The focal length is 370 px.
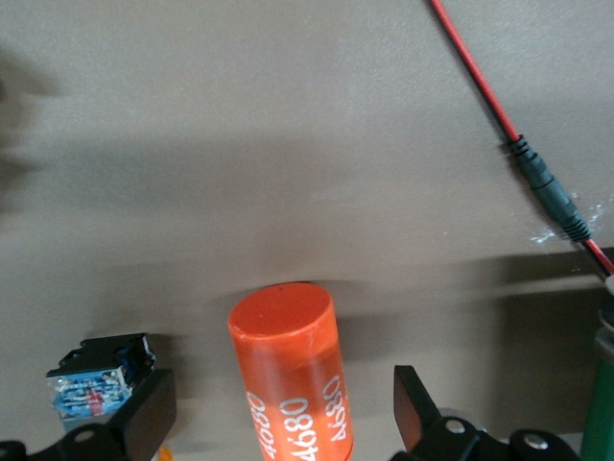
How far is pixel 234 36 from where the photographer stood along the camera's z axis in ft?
0.48

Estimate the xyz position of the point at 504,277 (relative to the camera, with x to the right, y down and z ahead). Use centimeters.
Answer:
(9.6, 2.1, 18.3)

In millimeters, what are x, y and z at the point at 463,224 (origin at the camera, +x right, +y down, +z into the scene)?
(72, -5, 174)

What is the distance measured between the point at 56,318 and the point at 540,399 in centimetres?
26.4

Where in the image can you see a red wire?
(476, 77)

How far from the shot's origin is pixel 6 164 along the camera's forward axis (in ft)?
0.53

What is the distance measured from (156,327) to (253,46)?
14.0 centimetres

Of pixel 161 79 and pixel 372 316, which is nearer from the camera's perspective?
pixel 161 79

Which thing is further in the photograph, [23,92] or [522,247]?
[522,247]

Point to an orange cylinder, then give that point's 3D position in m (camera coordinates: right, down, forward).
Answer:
(288,376), at (-0.009, 0.056, 0.147)

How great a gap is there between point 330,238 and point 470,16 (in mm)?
108

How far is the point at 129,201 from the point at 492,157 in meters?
0.16

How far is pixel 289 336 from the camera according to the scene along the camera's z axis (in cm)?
14.4

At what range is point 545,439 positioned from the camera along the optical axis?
0.310 ft

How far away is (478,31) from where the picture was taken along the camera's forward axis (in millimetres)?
148

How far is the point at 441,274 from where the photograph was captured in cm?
18.2

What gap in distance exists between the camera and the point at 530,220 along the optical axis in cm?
17.4

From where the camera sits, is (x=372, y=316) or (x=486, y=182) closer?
(x=486, y=182)

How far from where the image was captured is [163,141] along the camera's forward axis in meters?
0.16

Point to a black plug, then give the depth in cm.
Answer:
[547, 187], 16.5 cm
